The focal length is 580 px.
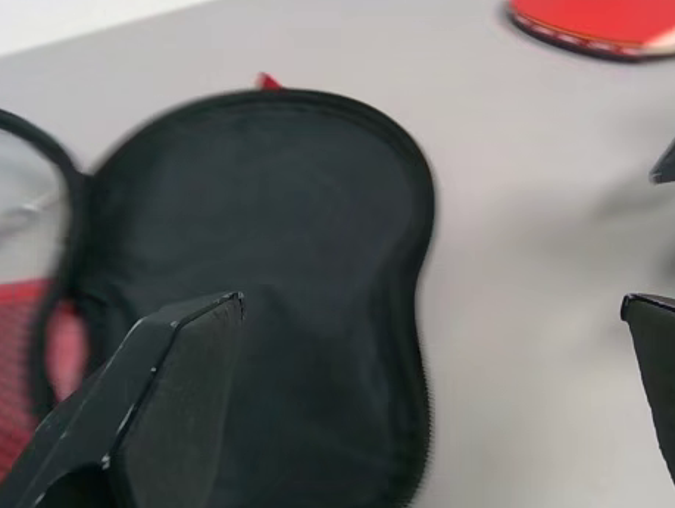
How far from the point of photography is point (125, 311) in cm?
23.1

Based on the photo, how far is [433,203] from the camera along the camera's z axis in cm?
26.3

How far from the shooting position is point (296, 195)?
0.283 metres

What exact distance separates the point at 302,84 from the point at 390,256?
0.631 feet

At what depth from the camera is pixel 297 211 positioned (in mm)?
274

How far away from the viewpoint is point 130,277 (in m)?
0.246

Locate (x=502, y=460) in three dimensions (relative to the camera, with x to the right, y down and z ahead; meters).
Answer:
(0.055, 0.069, 0.186)

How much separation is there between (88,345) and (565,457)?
0.172 metres

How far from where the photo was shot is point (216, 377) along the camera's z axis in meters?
0.091

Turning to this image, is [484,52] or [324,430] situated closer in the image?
[324,430]

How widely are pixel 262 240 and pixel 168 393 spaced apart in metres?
0.193

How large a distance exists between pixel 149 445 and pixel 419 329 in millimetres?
181

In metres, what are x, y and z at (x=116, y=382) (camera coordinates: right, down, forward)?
(-0.026, 0.015, 0.070)

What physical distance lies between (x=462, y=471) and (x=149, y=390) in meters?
0.145

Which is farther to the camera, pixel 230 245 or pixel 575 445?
pixel 230 245

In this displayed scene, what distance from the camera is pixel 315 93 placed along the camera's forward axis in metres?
0.337

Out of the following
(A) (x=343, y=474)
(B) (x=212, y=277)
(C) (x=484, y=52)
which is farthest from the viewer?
(C) (x=484, y=52)

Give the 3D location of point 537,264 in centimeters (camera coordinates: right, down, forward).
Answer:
(9.0, 0.5, 25.1)

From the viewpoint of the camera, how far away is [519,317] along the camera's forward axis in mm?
231

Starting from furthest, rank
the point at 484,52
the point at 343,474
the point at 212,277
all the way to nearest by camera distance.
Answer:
the point at 484,52 > the point at 212,277 > the point at 343,474

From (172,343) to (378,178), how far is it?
0.708ft

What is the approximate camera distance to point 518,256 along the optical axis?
0.838 ft
